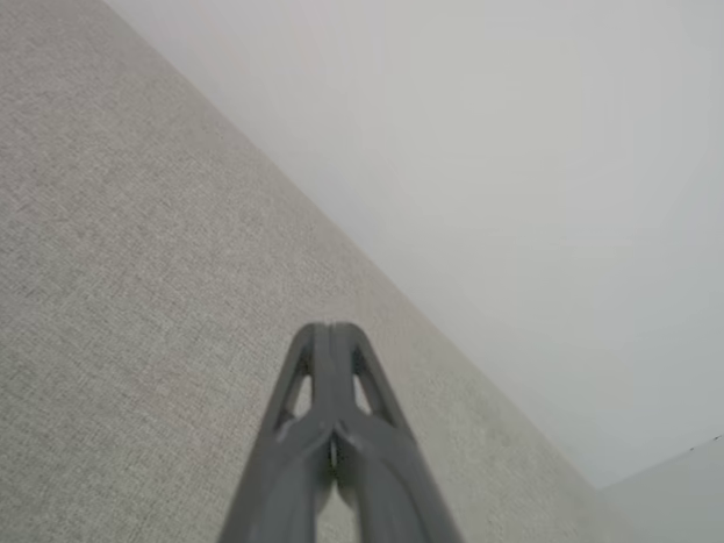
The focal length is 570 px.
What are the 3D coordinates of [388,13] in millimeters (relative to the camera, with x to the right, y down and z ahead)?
(25, -251, 551)

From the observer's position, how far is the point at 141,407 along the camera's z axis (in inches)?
8.41

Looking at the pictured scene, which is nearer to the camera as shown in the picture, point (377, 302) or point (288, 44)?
point (377, 302)

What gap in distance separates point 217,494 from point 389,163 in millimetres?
471

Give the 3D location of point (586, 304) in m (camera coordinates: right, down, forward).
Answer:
(0.272, 0.039, 0.718)

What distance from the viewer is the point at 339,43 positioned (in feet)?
1.867

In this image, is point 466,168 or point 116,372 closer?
point 116,372

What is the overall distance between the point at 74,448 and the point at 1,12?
0.254 m

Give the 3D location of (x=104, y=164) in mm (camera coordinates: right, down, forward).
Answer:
(-130, -54, 281)

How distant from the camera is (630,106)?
584 millimetres

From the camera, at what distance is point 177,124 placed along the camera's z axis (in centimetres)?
36.5

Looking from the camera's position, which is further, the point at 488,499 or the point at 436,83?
the point at 436,83

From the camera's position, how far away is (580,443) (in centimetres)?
84.5

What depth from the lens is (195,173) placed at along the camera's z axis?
0.340 meters

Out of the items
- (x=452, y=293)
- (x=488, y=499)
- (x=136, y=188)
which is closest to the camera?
(x=136, y=188)

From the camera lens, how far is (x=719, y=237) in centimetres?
65.9

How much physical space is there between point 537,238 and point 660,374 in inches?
10.75

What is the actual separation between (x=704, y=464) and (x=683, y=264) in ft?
1.203

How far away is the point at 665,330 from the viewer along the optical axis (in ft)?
2.402

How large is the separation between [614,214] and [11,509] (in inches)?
24.94

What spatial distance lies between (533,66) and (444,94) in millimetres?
90

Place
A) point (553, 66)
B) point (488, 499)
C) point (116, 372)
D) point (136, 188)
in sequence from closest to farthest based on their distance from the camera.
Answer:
point (116, 372) → point (136, 188) → point (488, 499) → point (553, 66)

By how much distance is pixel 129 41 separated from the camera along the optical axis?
39.5cm
